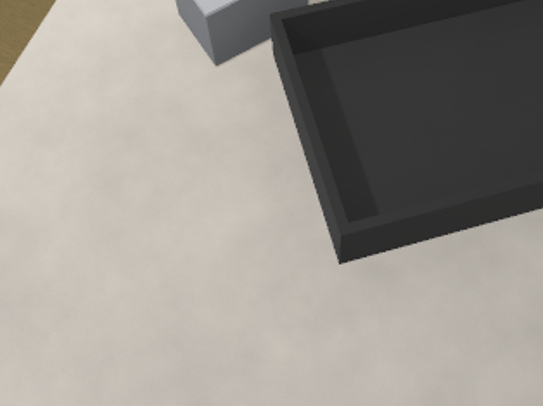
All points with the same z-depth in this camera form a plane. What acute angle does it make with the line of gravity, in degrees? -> 66 deg.
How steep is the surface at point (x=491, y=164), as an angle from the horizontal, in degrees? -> 0 deg.
